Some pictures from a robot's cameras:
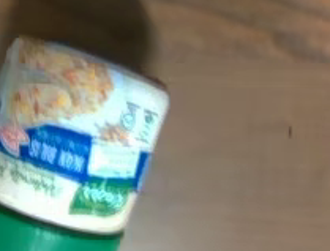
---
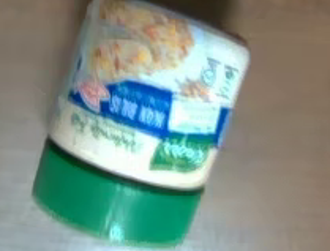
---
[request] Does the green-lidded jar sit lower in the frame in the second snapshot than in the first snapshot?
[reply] no
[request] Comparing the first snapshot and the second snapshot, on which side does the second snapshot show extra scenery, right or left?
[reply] left
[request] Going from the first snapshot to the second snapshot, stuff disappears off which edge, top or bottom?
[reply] top
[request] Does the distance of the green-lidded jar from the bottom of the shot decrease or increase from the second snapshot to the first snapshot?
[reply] decrease
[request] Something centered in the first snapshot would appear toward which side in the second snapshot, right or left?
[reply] right
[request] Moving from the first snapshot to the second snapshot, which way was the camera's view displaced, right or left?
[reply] left
